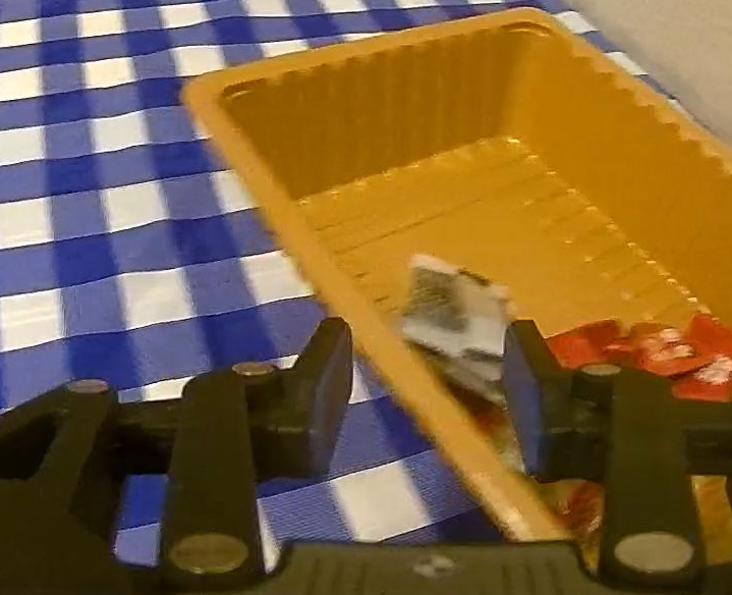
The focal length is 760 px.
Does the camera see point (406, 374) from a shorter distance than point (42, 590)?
no
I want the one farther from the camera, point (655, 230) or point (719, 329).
point (655, 230)
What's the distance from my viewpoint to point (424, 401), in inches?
8.5 inches
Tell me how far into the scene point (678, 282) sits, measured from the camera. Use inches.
13.7 inches
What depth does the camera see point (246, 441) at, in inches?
3.4 inches
